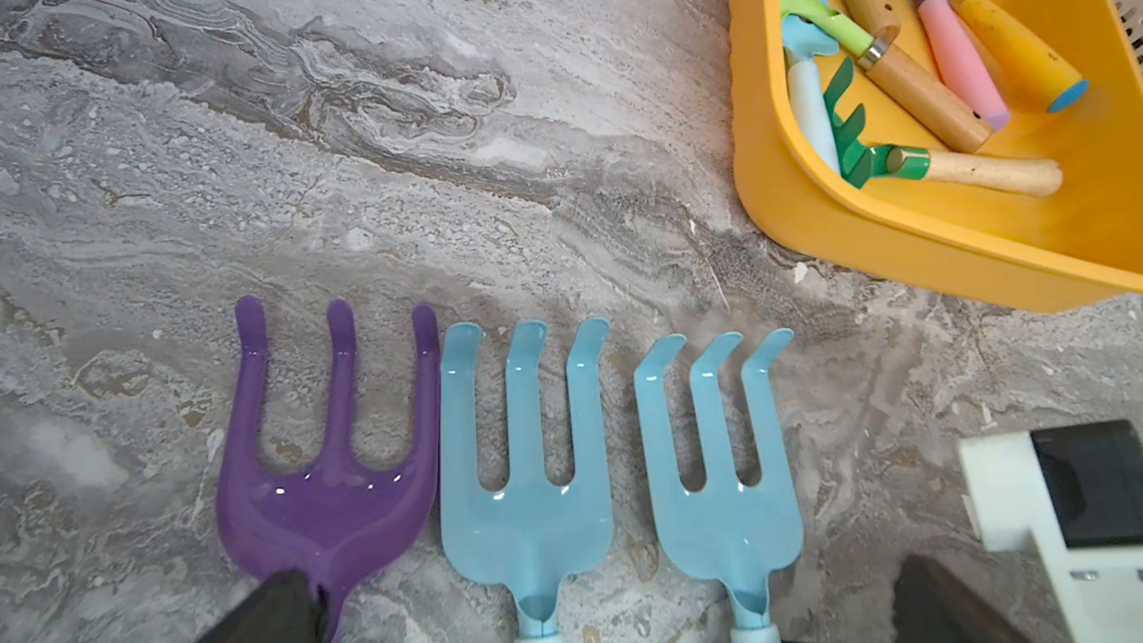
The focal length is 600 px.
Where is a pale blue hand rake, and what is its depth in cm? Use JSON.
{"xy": [526, 534], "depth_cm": 21.9}
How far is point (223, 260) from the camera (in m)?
0.233
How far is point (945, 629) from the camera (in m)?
0.080
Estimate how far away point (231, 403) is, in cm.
21.5
